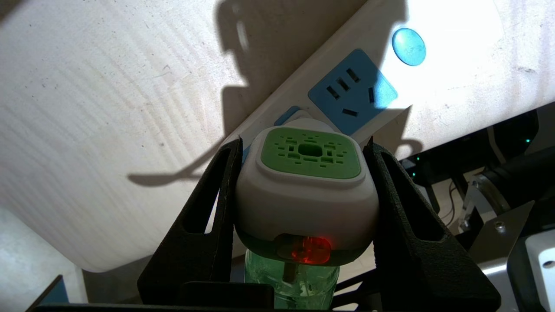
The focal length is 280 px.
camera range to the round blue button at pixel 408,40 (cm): 12.9
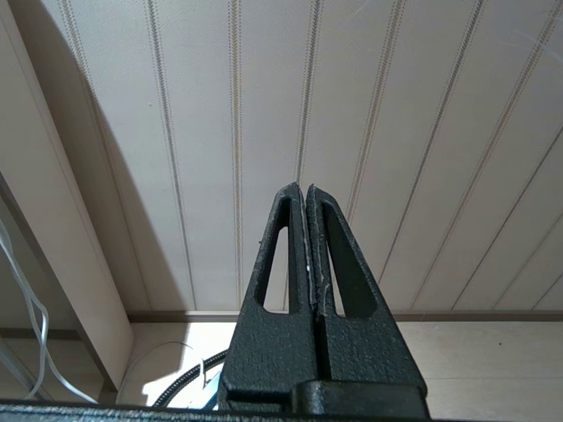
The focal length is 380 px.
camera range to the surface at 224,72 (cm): 60.8
